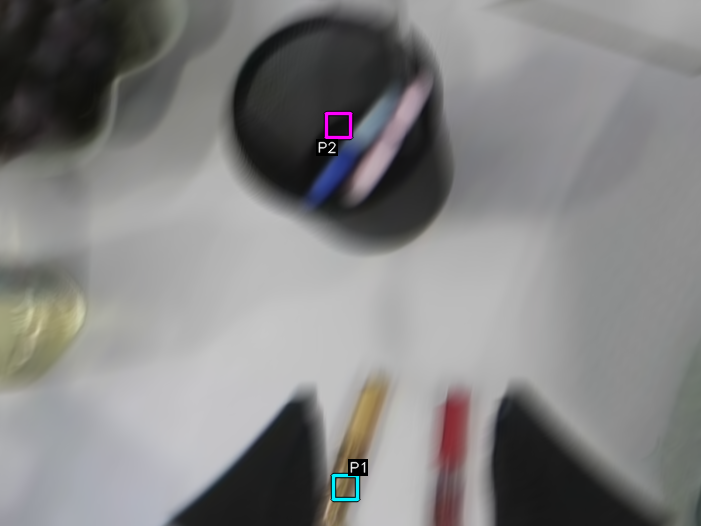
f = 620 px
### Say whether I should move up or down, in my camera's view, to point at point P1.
down

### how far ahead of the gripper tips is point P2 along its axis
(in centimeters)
23.2

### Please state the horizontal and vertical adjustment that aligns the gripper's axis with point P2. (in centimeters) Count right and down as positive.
(-2.9, -1.2)

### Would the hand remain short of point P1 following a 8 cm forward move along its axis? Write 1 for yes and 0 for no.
1

